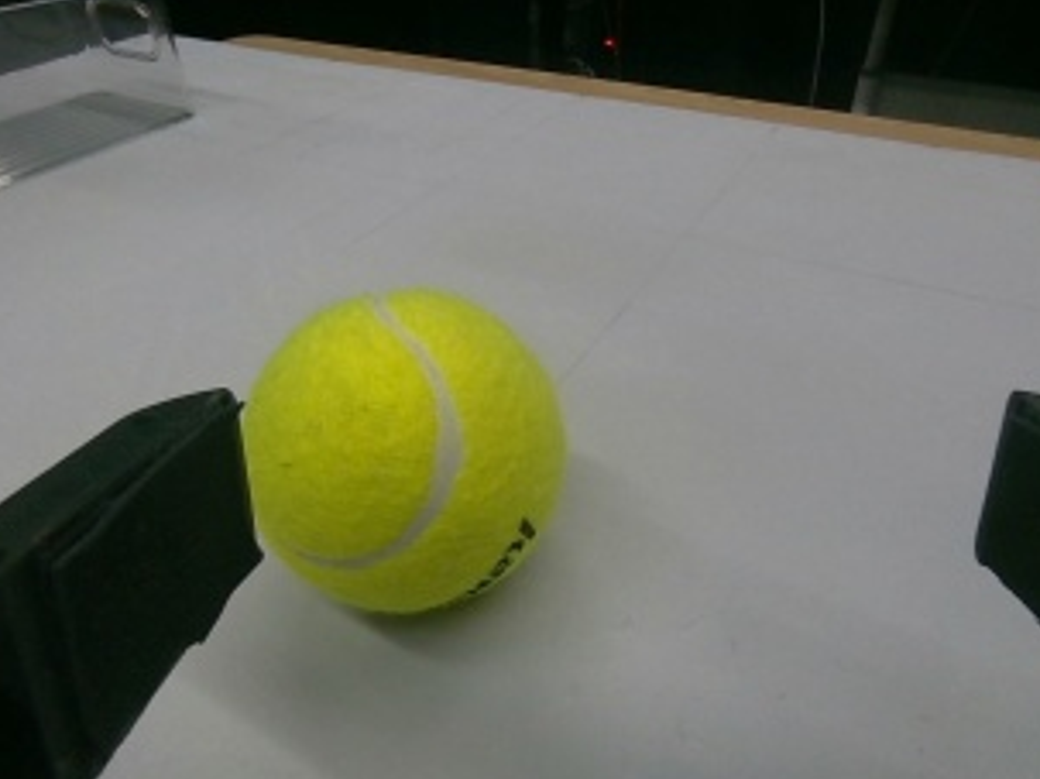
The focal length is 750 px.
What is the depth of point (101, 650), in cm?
6.1
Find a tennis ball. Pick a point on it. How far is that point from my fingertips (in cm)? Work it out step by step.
Where the fingertips would meet: pixel (610, 437), depth ≈ 11.2 cm
Tennis ball: pixel (403, 420), depth ≈ 12.8 cm
Ahead = object depth − fingertip depth = 12.8 − 11.2 = 1.6 cm
Right of the fingertips ≈ -3.4 cm
Down from the fingertips ≈ -0.2 cm
Total distance = √(ahead² + right² + down²) = √(1.6² + (-3.4)² + (-0.2)²) = 3.8 cm
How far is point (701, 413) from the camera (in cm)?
21.7
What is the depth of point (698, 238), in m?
0.30
